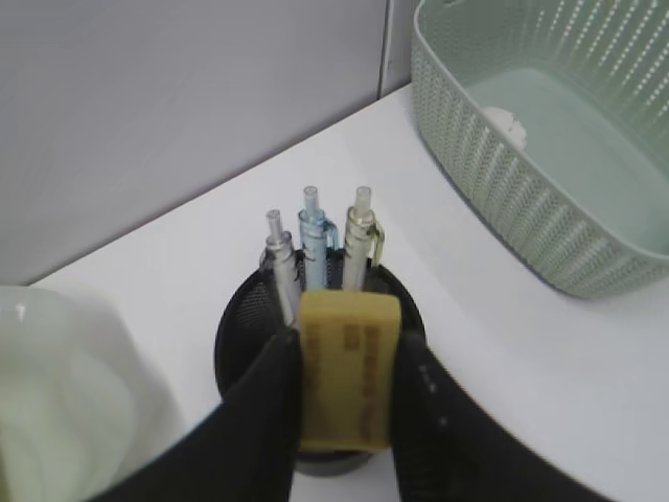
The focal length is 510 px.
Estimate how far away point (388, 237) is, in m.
0.34
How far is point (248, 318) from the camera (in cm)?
21.4
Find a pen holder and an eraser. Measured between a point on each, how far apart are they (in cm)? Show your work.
Pen holder: at (246, 332), depth ≈ 21.1 cm
Eraser: at (347, 366), depth ≈ 10.5 cm
Difference in the image plane ≈ 4.1 cm
Depth difference = 21.1 - 10.5 = 10.6 cm
Straight-line distance = sqrt(difference in the image plane^2 + depth difference^2) = sqrt(4.1^2 + 10.6^2) = 11.4 cm
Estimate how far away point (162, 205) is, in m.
0.34
